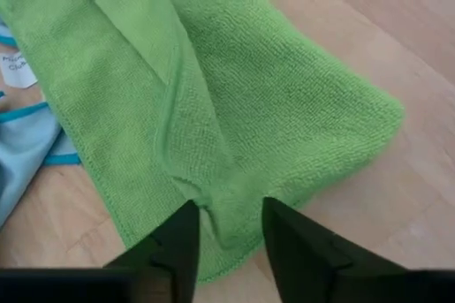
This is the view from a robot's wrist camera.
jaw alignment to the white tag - 15.0 centimeters to the left / 3.8 centimeters up
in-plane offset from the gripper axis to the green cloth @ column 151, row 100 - 4.2 centimeters to the left / 2.9 centimeters up
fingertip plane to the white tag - 12.8 centimeters
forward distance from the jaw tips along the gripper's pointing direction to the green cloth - 8.3 centimeters
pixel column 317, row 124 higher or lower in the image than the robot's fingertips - higher
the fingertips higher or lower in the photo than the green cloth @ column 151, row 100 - lower
